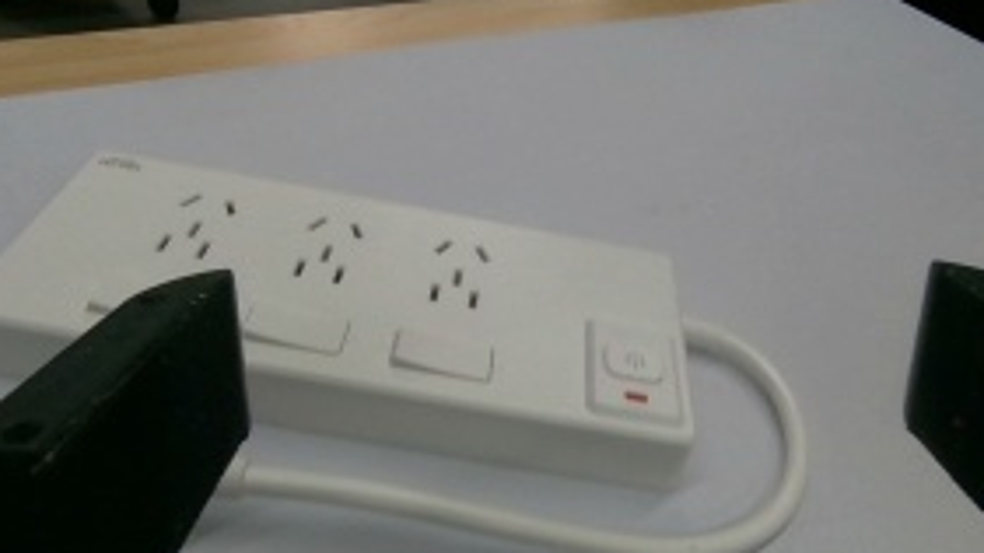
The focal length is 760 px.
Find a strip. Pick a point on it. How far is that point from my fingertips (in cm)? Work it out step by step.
Where the fingertips would meet: at (562, 306), depth ≈ 11.4 cm
Strip: at (334, 309), depth ≈ 23.2 cm
Ahead = object depth − fingertip depth = 23.2 − 11.4 = 11.8 cm
Right of the fingertips ≈ -6.0 cm
Down from the fingertips ≈ 0.9 cm
Distance = √(ahead² + right² + down²) = √(11.8² + (-6.0)² + 0.9²) = 13.3 cm
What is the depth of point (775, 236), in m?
0.35
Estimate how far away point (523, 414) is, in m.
0.22
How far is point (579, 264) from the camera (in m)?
0.27
